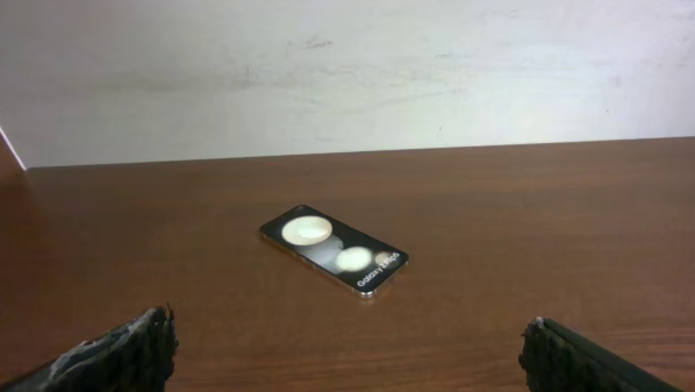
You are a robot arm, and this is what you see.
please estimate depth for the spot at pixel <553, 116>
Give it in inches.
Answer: 23 inches
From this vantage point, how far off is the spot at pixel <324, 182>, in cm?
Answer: 54 centimeters
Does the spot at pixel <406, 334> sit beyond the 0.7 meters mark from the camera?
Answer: No
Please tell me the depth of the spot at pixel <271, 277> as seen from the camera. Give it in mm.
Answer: 370 millimeters
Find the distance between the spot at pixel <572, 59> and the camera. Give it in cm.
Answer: 55 centimeters
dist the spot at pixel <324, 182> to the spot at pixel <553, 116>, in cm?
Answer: 38 centimeters
